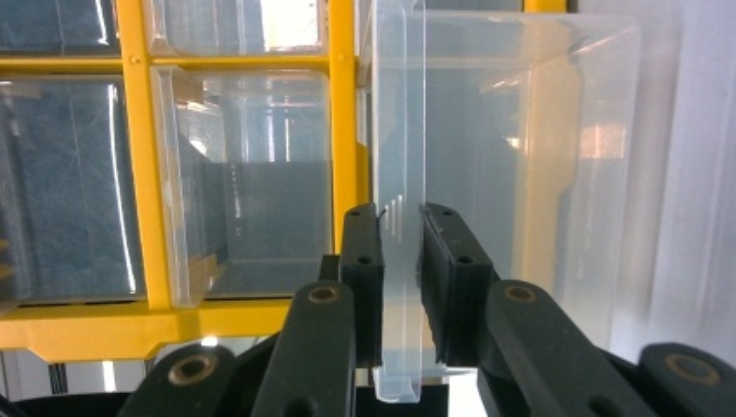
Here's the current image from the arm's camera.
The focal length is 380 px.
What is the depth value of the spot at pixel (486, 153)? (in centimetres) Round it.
about 18 centimetres

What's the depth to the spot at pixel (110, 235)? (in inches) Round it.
about 7 inches

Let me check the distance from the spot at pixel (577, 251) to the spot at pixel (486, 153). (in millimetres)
about 63 millimetres

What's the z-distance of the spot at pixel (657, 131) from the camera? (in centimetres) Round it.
about 14 centimetres

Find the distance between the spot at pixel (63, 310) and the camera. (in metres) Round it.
about 0.18 metres

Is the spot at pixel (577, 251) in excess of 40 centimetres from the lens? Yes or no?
no

